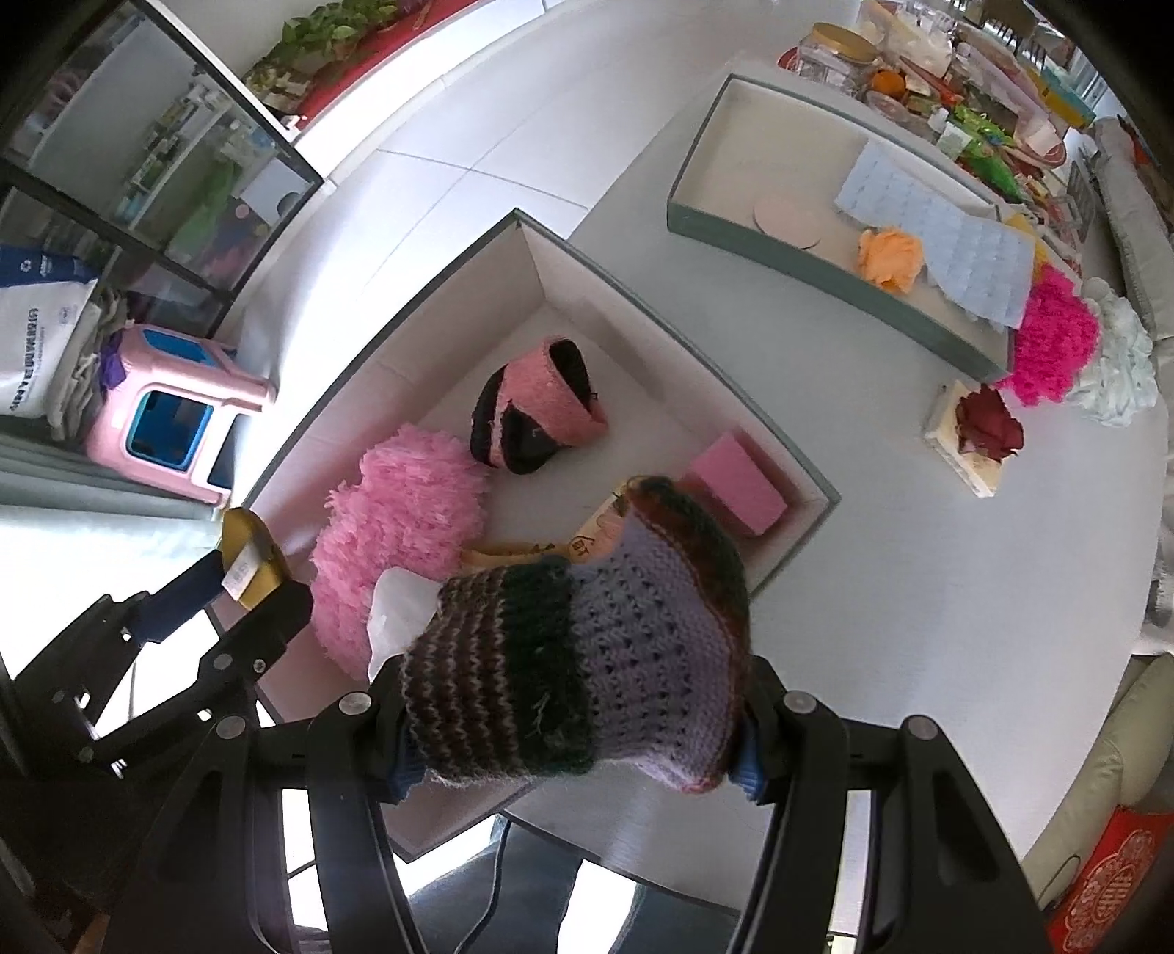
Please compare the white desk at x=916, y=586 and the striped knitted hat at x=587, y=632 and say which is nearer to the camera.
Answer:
the striped knitted hat
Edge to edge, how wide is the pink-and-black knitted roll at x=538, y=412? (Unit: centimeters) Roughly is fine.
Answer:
8 centimeters
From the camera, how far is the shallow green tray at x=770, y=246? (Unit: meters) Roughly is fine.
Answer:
0.25 meters
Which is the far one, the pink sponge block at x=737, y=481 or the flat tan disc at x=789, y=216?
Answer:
the flat tan disc
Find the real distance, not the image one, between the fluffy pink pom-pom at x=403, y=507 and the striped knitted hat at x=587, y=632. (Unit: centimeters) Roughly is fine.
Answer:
17 centimeters
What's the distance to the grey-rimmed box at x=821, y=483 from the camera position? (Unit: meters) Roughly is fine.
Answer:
0.17 meters
